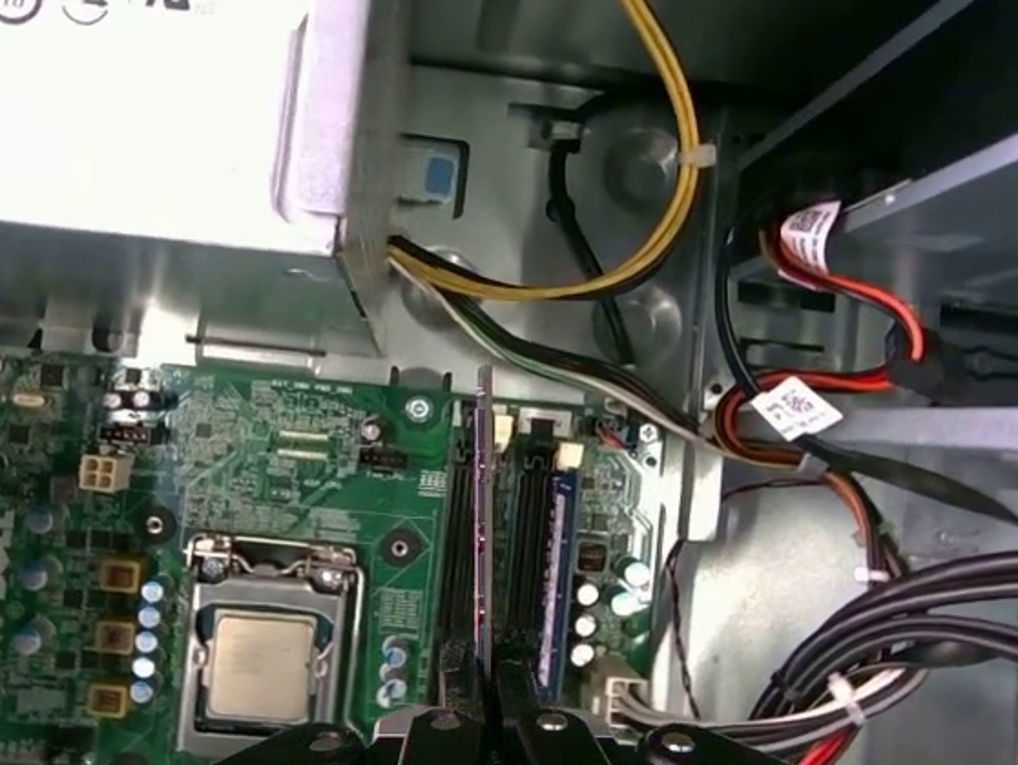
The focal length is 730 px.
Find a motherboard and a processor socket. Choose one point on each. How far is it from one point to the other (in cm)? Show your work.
Motherboard: at (134, 572), depth ≈ 21.3 cm
Processor socket: at (274, 603), depth ≈ 21.6 cm
Offset across the image ≈ 4.2 cm
Depth offset = 21.6 - 21.3 = 0.3 cm
Total distance = sqrt(offset across the image^2 + depth offset^2) = sqrt(4.2^2 + 0.3^2) = 4.2 cm
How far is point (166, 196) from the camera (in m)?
0.084
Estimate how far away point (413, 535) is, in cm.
22.4
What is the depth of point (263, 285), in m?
0.110
